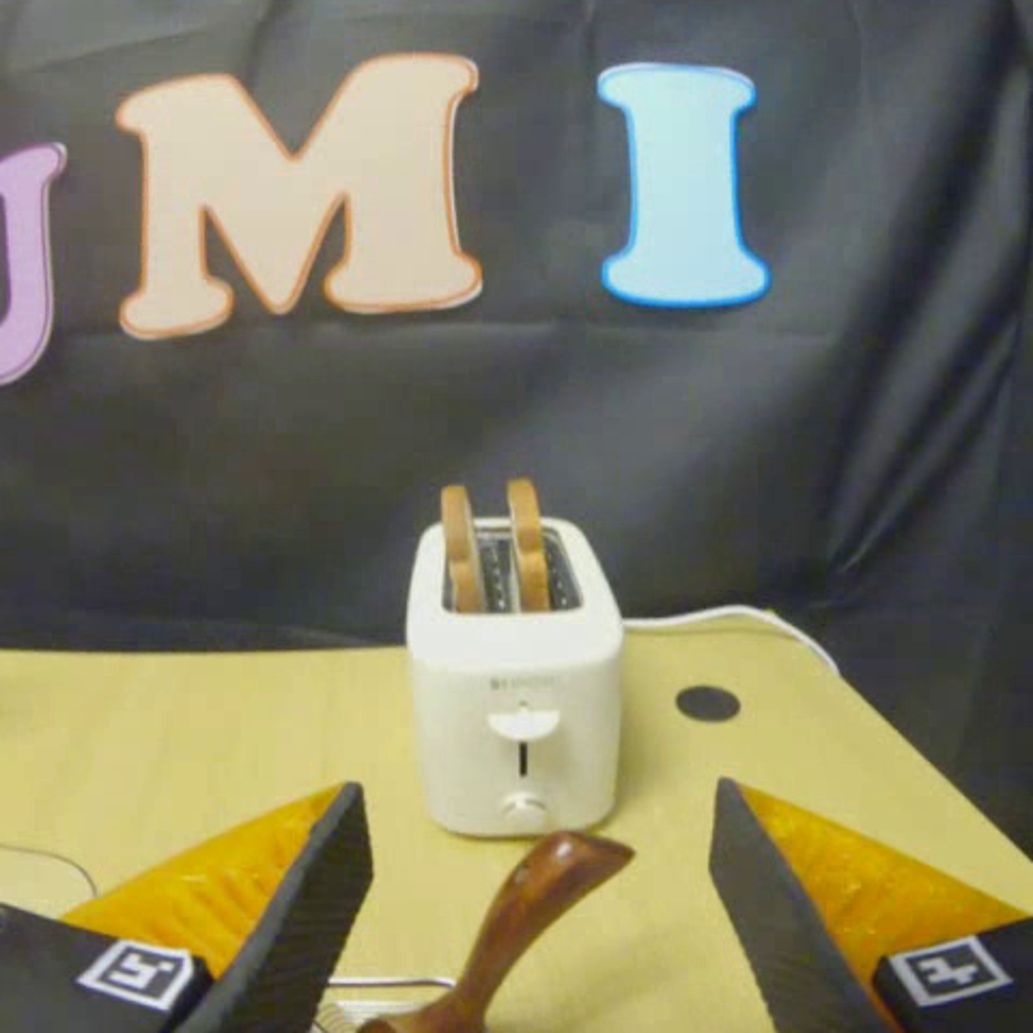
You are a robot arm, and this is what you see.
Prompt: Edge to edge, how wide is the white toaster at (513, 685) (centimetres)?
Response: About 11.4 centimetres

Prompt: Which is nearest the camera out of the wooden spoon at (468, 997) and the white toaster at (513, 685)?
Response: The wooden spoon

